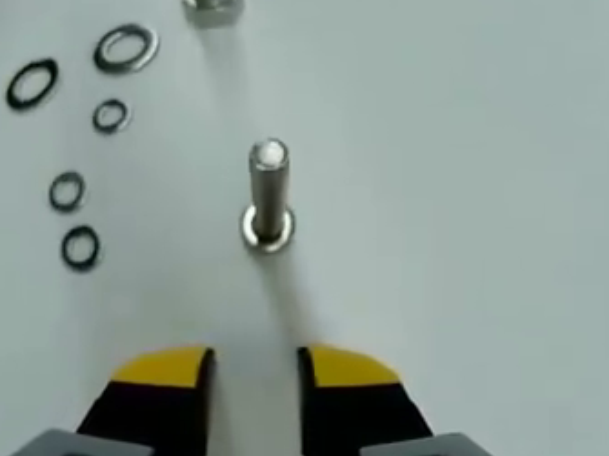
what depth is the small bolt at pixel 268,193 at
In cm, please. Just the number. 9.9
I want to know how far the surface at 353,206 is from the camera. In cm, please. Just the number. 14.9
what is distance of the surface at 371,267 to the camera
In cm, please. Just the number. 14.2
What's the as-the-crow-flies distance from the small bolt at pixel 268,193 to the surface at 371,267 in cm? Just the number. 6.0
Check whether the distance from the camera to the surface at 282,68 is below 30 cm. Yes
